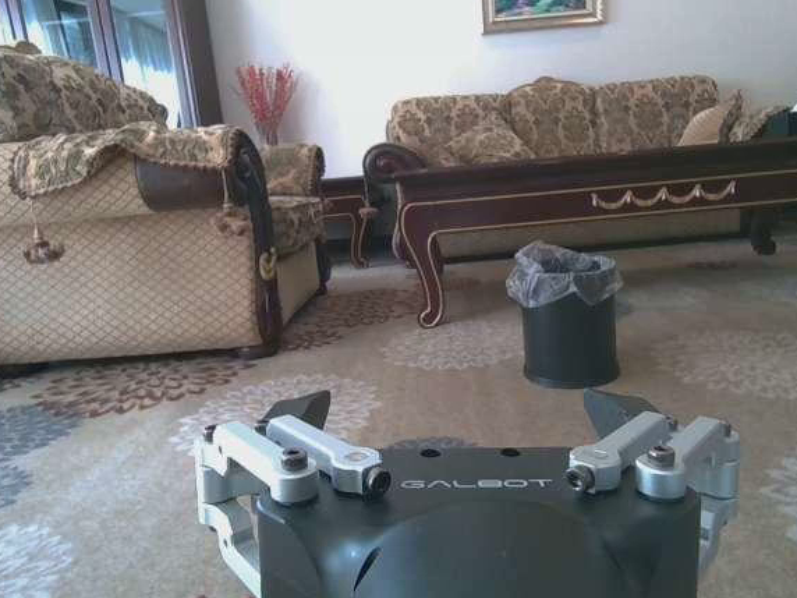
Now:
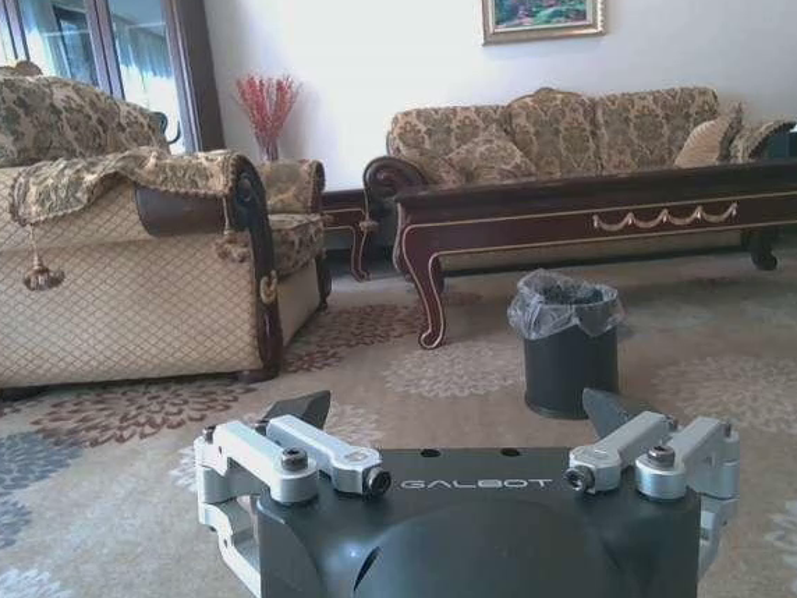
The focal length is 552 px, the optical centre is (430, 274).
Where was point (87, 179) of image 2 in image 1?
[86, 152]
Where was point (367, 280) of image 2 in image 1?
[366, 267]
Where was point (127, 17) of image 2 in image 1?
[127, 9]
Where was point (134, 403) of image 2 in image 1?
[134, 378]
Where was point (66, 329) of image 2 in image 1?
[65, 305]
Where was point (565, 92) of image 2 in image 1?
[564, 81]
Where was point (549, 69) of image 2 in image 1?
[549, 58]
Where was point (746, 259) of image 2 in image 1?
[745, 245]
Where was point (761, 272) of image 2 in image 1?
[760, 256]
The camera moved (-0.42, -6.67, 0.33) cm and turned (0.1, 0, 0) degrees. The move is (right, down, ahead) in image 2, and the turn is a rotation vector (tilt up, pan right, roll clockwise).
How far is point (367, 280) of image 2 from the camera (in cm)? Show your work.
Same point in image 1: (366, 267)
Lens distortion: small
Without the rotation = (366, 267) rotated by (-0.1, 0, 0) degrees = (366, 268)
Disparity in y = 268 - 280 = -12 px
Pixels from centre = 268 - 274 = -6 px
Depth = (focal length * move down - pixels from centre * move ahead) / disparity = (552 * (-6.67) - (-6) * 0.33) / (-12) = (-3681.84 - (-1.98)) / (-12) = -3679.86 / (-12) = 306.7 cm
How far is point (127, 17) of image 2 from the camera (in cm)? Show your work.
Same point in image 1: (127, 9)
Lens distortion: small
Without the rotation = (127, 9) rotated by (-0.1, 0, 0) degrees = (127, 10)
Disparity in y = 10 - 17 = -7 px, too small to triangulate
Estimated depth: about 325.0 cm
